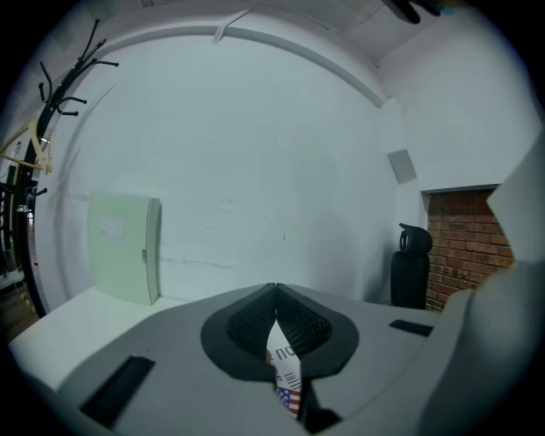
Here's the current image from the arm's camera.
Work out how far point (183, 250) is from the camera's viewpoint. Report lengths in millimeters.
339 millimeters
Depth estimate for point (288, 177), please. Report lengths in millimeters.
448 millimeters
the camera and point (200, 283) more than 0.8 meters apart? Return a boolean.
False
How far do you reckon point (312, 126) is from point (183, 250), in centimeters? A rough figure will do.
69 centimeters
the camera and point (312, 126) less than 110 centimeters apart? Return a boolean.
True
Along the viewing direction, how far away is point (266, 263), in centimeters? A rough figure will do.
42 centimeters
